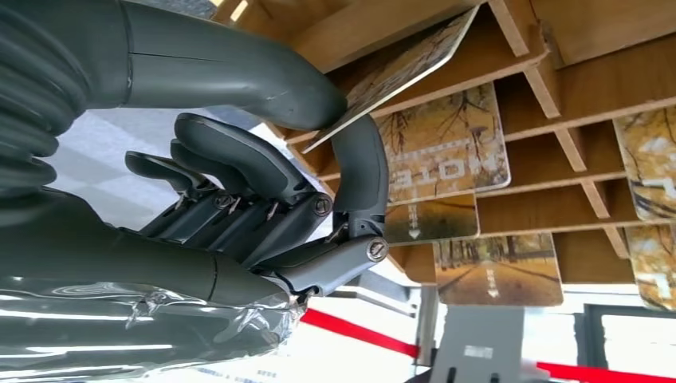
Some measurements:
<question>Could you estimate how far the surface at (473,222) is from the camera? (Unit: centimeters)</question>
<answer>17 cm.</answer>
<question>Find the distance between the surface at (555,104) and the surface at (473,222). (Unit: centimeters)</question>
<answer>6 cm.</answer>
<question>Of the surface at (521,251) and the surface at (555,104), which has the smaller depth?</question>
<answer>The surface at (555,104).</answer>
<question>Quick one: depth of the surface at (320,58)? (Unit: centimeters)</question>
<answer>16 cm.</answer>
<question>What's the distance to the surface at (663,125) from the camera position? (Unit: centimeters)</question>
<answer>14 cm.</answer>
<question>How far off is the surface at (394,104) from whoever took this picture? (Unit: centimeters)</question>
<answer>15 cm.</answer>
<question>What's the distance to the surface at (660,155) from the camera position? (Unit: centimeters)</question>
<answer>14 cm.</answer>
